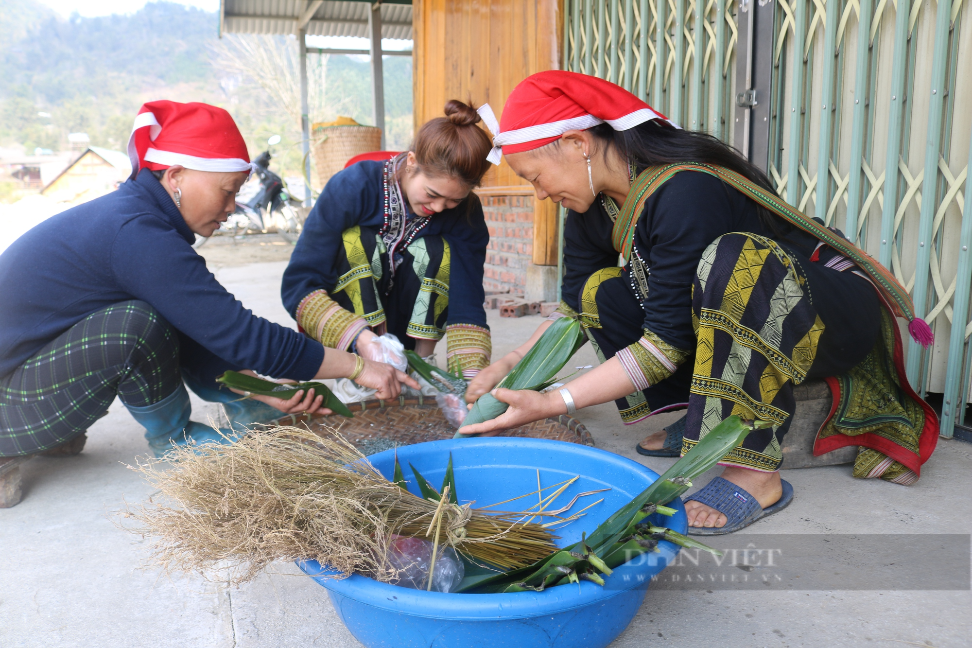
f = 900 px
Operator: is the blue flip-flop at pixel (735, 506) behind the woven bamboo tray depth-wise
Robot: no
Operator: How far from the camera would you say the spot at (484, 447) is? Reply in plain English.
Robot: Close to 1.51 m.
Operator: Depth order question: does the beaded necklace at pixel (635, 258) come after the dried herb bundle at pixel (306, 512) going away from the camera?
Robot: yes
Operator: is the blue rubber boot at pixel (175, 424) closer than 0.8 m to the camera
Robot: no
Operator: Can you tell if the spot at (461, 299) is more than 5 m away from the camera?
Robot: no
